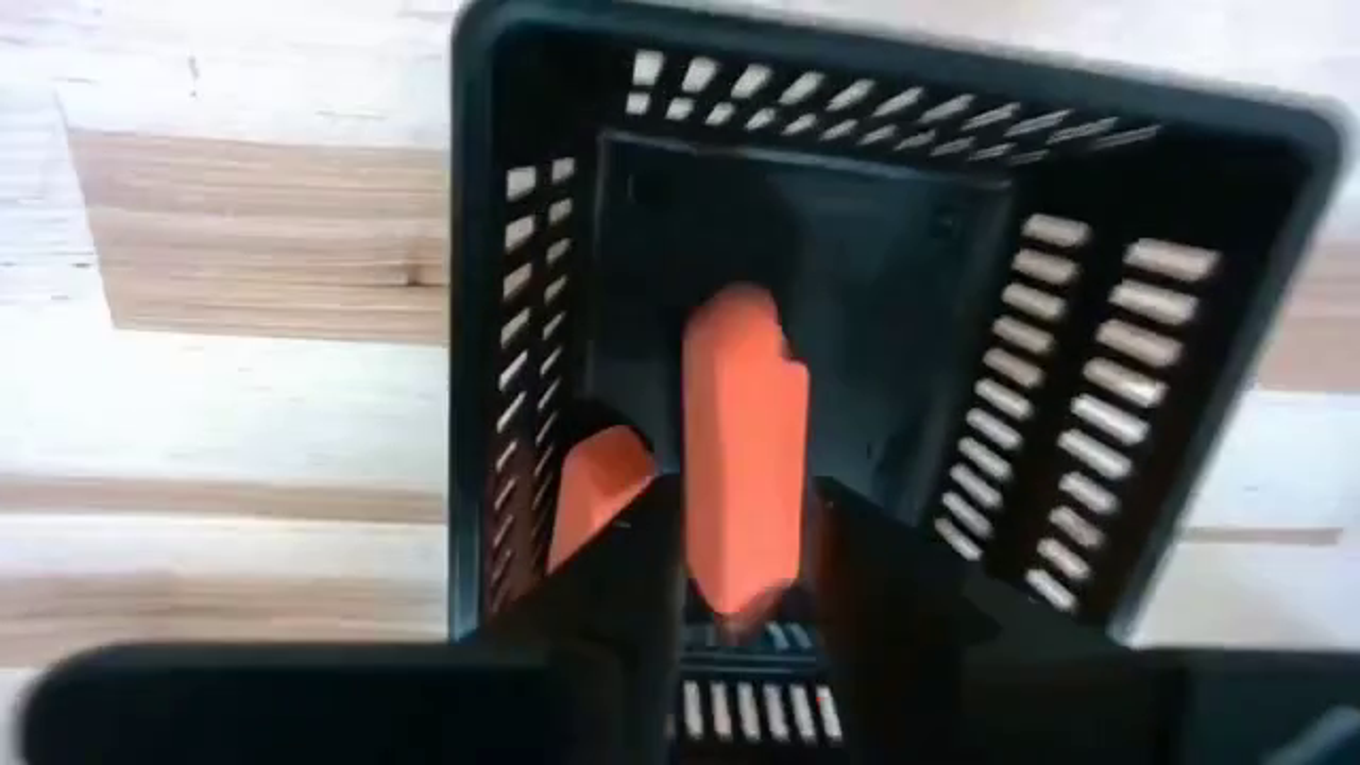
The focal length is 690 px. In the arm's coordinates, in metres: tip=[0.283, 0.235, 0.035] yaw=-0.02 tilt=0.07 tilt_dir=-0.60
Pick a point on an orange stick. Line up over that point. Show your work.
Orange stick: pixel (742, 460)
Going straight down, the gripper lands at: (746, 500)
Offset right in the image ≈ 0.000 m
Offset up in the image ≈ 0.006 m
Image right, in the arm's axes = (cos(yaw), sin(yaw)) = (cos(-0.02), sin(-0.02)) = (1.000, -0.020)
Image up, in the arm's axes = (-sin(yaw), cos(yaw)) = (0.020, 1.000)
Move = offset right · image right + offset up · image up = 0.000 · (1.000, -0.020) + 0.006 · (0.020, 1.000) = (0.000, 0.006) m
Target = tip + move = (0.283, 0.235) + (0.000, 0.006) = (0.283, 0.241) m
Length of the move = √(0.000² + 0.006²) = 0.006 m
Lined up already (within 0.02 m)? 0.006 < 0.02, so yes
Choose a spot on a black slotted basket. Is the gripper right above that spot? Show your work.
Black slotted basket: pixel (1106, 338)
Going straight down, the gripper lands at: (746, 500)
Offset right in the image ≈ 0.062 m
Offset up in the image ≈ 0.022 m
Image right, in the arm's axes = (cos(yaw), sin(yaw)) = (cos(-0.02), sin(-0.02)) = (1.000, -0.020)
Image up, in the arm's axes = (-sin(yaw), cos(yaw)) = (0.020, 1.000)
Move = offset right · image right + offset up · image up = 0.062 · (1.000, -0.020) + 0.022 · (0.020, 1.000) = (0.062, 0.021) m
Target = tip + move = (0.283, 0.235) + (0.062, 0.021) = (0.345, 0.256) m
Length of the move = √(0.062² + 0.021²) = 0.065 m
Lined up (within 0.02 m)? 0.065 ≥ 0.02, so no
